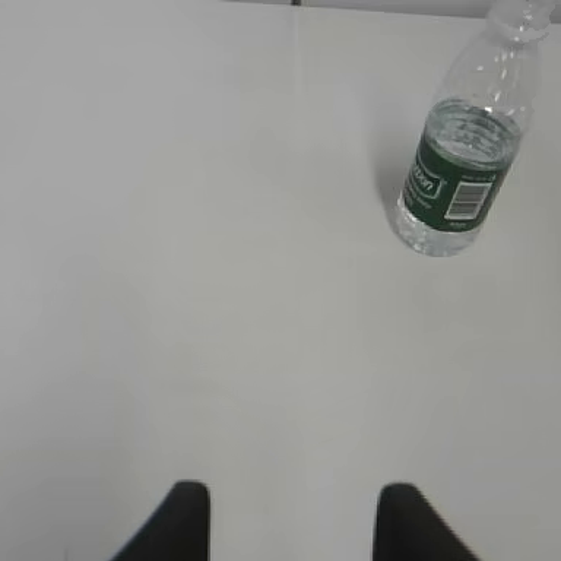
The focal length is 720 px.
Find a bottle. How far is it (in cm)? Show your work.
Pixel: (479, 117)
Edge pixels: (435, 102), (518, 141)
Size in the image = √((518 − 435)² + (141 − 102)²) = 92 px
Actual size ≈ 5.4 cm
Distance = focal length × actual size / size in the image = 720 × 5.4 / 92 = 42.3 cm
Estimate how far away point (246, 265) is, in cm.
45.4
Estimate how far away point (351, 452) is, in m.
0.38
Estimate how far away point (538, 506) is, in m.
0.37
